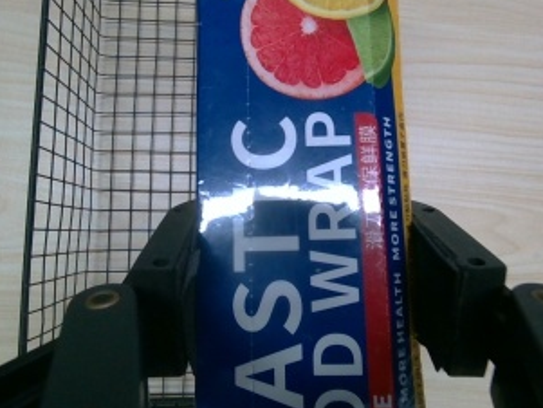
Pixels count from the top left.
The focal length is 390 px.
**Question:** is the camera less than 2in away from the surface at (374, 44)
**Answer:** No

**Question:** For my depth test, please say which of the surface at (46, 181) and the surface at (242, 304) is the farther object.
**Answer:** The surface at (46, 181)

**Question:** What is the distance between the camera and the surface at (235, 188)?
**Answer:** 3.1in

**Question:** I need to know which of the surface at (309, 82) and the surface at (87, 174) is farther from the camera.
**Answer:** The surface at (87, 174)

